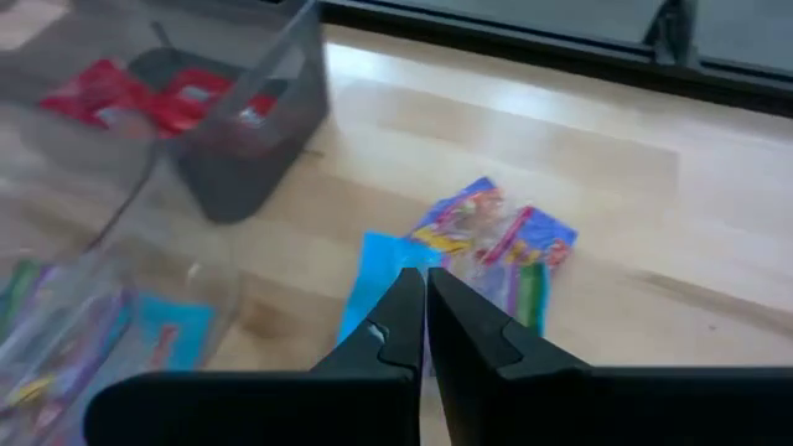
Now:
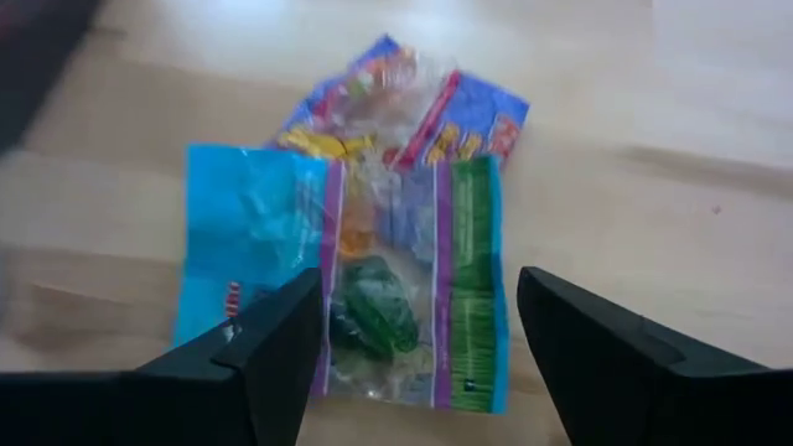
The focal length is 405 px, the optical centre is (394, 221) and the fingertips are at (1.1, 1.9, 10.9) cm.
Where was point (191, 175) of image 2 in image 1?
[362, 250]
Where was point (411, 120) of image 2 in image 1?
[496, 234]
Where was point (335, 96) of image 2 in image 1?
[449, 212]
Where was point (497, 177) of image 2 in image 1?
[547, 279]
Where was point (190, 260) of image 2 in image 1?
[351, 299]
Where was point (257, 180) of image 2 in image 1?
[398, 258]
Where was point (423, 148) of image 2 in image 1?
[501, 253]
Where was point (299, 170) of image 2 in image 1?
[424, 256]
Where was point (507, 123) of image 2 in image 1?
[560, 244]
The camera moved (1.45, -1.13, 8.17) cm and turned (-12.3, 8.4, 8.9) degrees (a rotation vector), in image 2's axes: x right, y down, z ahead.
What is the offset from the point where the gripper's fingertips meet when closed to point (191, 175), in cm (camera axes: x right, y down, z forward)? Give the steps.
In image 1: (362, 250)
Lens distortion: small
Without the rotation = (362, 250) rotated by (12.3, -8.4, -8.9) degrees = (299, 172)
Shift in x = 299 - 191 = 108 px
Pixels from centre = 299 - 394 = -95 px
Depth = (focal length · move right - pixels from centre · move ahead) / shift = (405 · 1.45 - (-95) · 8.17) / 108 = (587.25 - (-776.15)) / 108 = 1363.4 / 108 = 12.6 cm
Right of the camera = (x - centre x) · depth / focal length = (191 - 394) · 12.6 / 405 = -6.3 cm
Down from the camera = (y - centre y) · depth / focal length = (175 - 221) · 12.6 / 405 = -1.4 cm
Offset = (right, down, depth) - fingertips = (-6.3, -1.4, 12.6) - (1.1, 1.9, 10.9) = (-7.4, -3.3, 1.7) cm
Would closing now pinch that exact spot? no
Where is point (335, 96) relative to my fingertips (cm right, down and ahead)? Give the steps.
In image 1: (449, 212)
Lens distortion: small
Without the rotation = (449, 212) rotated by (12.3, -8.4, -8.9) degrees = (381, 120)
Shift in x = 381 - 335 = 46 px
Pixels from centre = 381 - 394 = -13 px
Depth = (focal length · move right - pixels from centre · move ahead) / shift = (405 · 1.45 - (-13) · 8.17) / 46 = (587.25 - (-106.21)) / 46 = 693.46 / 46 = 15.1 cm
Right of the camera = (x - centre x) · depth / focal length = (335 - 394) · 15.1 / 405 = -2.2 cm
Down from the camera = (y - centre y) · depth / focal length = (96 - 221) · 15.1 / 405 = -4.7 cm
Offset = (right, down, depth) - fingertips = (-2.2, -4.7, 15.1) - (1.1, 1.9, 10.9) = (-3.3, -6.6, 4.2) cm
Would closing now pinch that exact spot? no
